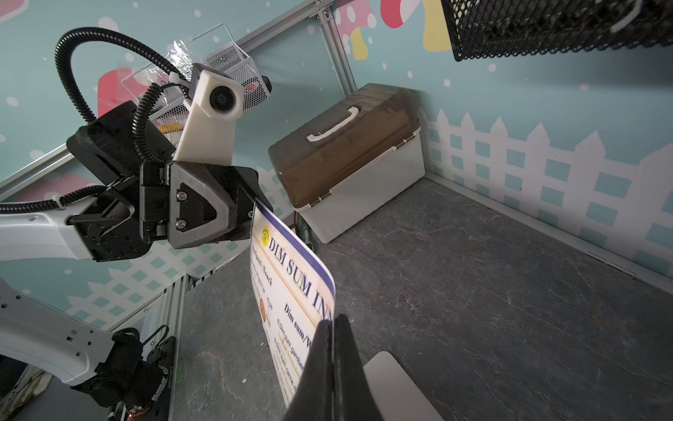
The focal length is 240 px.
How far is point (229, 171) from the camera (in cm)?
20.4
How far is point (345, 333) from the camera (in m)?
0.083
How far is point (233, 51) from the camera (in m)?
0.541
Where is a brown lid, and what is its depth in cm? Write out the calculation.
Position in the image: (349, 153)
Opposite edges: (281, 181), (410, 98)
Span in the image = sqrt((410 - 281)**2 + (181 - 98)**2) = 153 px
Actual span ~ 31.0 cm
Depth = focal length * actual span / span in the image = 240 * 31.0 / 153 = 48.6 cm
